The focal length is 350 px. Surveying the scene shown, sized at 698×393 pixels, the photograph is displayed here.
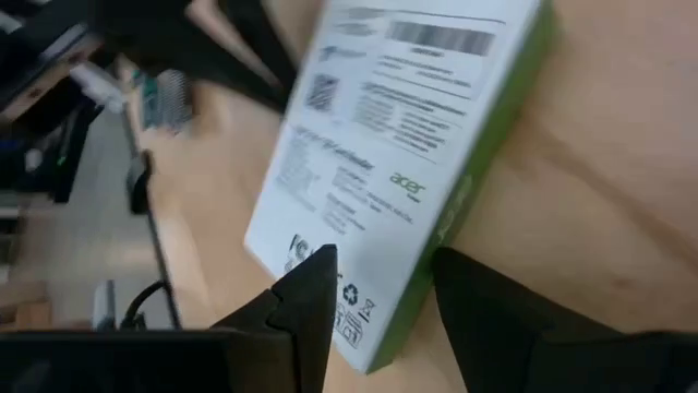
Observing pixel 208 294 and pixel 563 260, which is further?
pixel 208 294

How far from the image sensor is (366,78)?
118 millimetres

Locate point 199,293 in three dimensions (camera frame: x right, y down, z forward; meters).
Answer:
(-0.089, 0.055, 0.206)

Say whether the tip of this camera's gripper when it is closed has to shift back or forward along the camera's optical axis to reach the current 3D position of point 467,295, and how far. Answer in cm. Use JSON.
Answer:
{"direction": "back", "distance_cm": 2.8}

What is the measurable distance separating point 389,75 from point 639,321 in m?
0.090

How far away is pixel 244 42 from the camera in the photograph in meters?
0.147

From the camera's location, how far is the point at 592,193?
85mm

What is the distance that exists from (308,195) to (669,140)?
0.333 feet

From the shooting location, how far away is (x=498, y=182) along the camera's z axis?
99mm

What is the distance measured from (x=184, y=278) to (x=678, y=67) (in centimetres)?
23.9

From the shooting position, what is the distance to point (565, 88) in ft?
0.296

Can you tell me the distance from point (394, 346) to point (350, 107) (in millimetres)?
80

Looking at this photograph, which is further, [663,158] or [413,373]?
[413,373]

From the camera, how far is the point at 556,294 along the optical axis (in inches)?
3.48

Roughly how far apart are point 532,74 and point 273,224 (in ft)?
0.337

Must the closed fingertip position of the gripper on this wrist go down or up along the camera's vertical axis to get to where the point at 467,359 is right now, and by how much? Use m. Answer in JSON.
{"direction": "down", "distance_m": 0.019}

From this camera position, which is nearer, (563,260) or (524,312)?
(524,312)

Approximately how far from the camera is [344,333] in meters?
0.114

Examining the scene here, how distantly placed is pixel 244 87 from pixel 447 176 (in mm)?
96

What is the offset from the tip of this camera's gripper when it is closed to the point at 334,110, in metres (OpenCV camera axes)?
(-0.017, -0.050, 0.018)

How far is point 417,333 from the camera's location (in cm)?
11.3

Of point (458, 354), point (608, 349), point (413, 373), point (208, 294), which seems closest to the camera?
point (608, 349)

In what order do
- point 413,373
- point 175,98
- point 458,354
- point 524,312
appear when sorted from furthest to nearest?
point 175,98
point 413,373
point 458,354
point 524,312

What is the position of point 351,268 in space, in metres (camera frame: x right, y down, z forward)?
(0.000, 0.023, 0.115)

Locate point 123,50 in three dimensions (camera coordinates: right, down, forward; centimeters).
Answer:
(-8.3, -5.3, 12.8)

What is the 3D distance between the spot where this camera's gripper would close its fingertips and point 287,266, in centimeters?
4.3

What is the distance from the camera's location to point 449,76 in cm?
9.8
